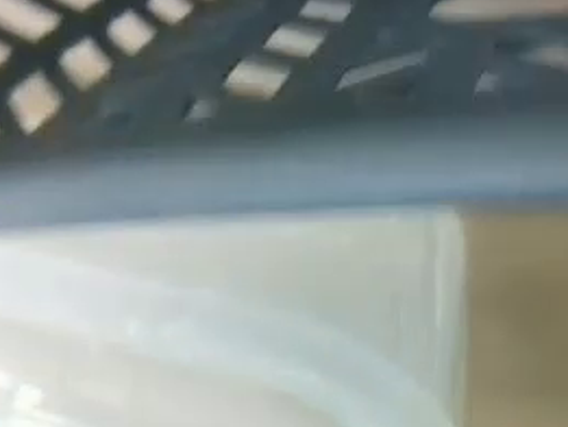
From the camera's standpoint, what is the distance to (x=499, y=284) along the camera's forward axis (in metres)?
0.21

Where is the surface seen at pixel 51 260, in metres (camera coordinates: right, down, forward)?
(-0.083, 0.015, 0.276)

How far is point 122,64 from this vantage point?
117 mm

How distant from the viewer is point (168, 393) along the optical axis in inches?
11.14

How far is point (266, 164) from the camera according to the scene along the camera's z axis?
78mm

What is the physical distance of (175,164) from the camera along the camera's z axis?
8.2 cm

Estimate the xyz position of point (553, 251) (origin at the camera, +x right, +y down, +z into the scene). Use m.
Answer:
(0.072, 0.010, 0.203)

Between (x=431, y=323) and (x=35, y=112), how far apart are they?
153mm

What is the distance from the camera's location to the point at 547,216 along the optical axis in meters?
0.20

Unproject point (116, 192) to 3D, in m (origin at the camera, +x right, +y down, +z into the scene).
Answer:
(-0.018, -0.002, 0.085)

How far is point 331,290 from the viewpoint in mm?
238

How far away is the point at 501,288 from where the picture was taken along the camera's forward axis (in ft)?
0.70

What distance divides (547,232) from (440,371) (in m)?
0.06

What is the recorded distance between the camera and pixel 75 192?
0.286 ft
